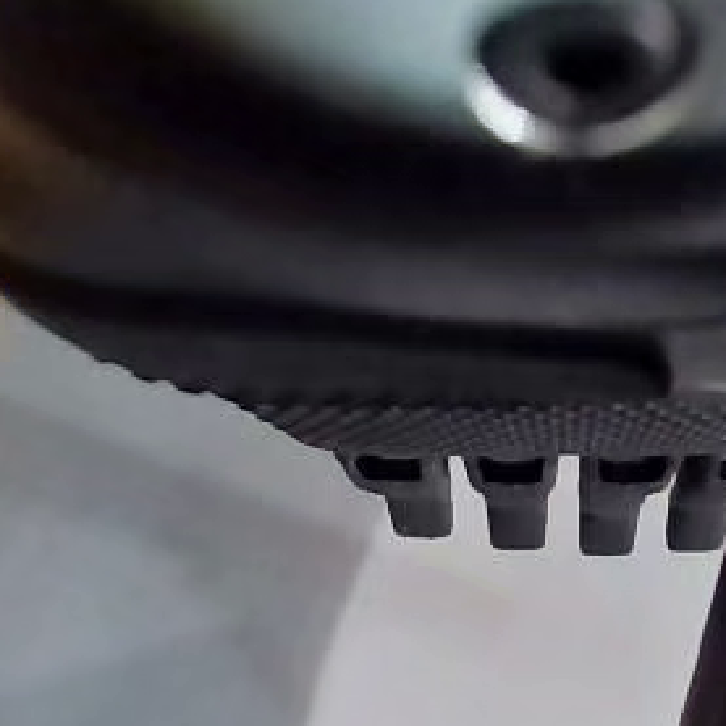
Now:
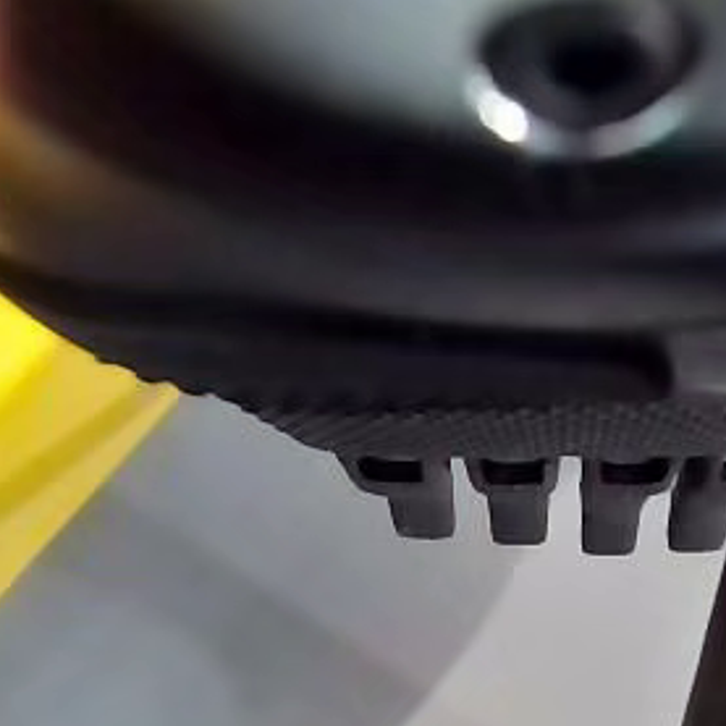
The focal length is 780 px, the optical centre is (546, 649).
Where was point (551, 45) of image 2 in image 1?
on the gripper
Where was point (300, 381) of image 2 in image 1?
on the gripper
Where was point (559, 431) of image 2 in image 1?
on the gripper
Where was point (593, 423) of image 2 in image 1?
on the gripper
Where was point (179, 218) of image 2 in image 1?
on the gripper
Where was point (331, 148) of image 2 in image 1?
on the gripper
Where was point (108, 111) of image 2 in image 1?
on the gripper
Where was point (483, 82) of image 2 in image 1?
moved
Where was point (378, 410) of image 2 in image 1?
on the gripper
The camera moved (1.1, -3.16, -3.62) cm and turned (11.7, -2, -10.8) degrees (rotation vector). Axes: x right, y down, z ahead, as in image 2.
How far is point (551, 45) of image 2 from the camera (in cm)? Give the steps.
Match in image 1: it moves with the camera, so can't triangulate
Depth ≈ 4.2 cm
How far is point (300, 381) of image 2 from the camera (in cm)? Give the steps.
Match in image 1: it moves with the camera, so can't triangulate
Depth ≈ 6.1 cm
